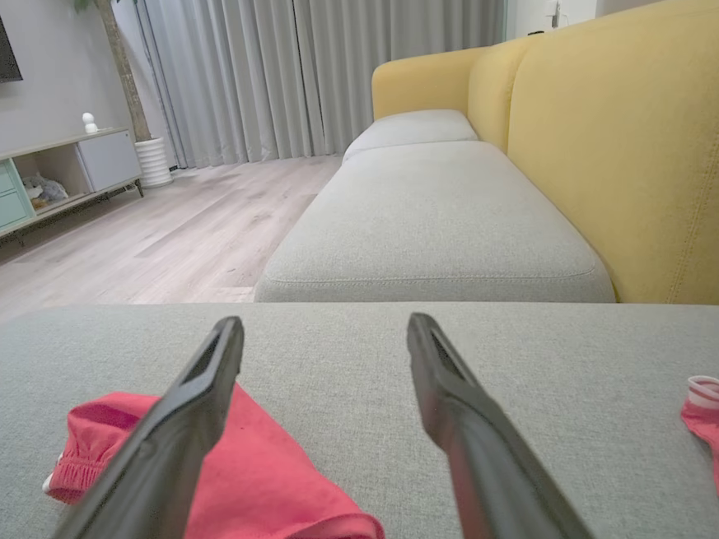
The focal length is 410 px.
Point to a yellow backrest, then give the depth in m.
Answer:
[681,155], 0.522 m

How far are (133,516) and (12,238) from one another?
306.7cm

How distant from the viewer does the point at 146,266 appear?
1693 mm

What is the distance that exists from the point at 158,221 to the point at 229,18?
2.106 metres

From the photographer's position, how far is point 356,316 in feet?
1.526

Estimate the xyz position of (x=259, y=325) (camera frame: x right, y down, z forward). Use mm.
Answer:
(-114, 65, 456)

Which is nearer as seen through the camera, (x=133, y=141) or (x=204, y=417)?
(x=204, y=417)

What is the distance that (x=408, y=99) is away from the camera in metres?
2.831

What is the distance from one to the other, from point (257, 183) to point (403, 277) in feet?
8.361

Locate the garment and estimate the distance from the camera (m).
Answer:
[277,485], 0.194 m

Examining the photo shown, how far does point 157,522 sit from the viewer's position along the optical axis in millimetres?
59

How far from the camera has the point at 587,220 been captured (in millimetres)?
766

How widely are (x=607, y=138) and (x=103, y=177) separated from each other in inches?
110.40

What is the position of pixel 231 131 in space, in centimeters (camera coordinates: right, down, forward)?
(-119.5, -128.6, 377.3)

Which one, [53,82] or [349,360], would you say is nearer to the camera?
[349,360]

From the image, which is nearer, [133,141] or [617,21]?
[617,21]

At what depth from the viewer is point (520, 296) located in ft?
2.001

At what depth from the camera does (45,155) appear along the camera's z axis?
2417 mm

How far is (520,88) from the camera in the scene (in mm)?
1381
